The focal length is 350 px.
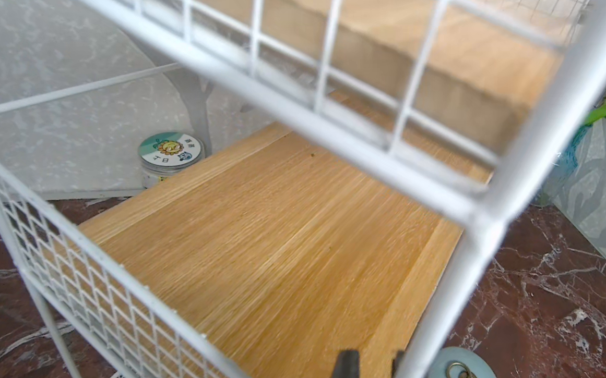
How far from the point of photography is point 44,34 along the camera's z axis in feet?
1.551

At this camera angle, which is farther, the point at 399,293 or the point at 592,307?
the point at 592,307

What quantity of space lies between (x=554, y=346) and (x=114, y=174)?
70.9cm

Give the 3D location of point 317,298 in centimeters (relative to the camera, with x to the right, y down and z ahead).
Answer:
(1.1, 6.1, 21.6)

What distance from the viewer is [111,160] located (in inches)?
23.23

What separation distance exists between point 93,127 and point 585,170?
0.976 m

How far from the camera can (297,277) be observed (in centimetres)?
22.6

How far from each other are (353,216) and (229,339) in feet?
0.374

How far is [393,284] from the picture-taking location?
0.223 metres

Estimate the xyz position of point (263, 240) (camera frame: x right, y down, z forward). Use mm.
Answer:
(-23, 32, 246)

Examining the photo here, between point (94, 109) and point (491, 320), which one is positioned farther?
point (94, 109)

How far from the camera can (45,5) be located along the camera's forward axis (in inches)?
17.85

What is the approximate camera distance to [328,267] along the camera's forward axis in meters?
0.232

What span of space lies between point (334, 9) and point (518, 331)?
1.920ft

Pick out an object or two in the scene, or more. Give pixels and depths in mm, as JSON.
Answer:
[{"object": "shelf", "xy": [442, 292], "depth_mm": 59}, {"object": "small round tin", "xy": [169, 155], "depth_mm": 538}]

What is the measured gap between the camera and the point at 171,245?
0.241m

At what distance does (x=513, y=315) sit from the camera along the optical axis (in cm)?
50.8

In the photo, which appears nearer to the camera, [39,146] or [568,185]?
[39,146]
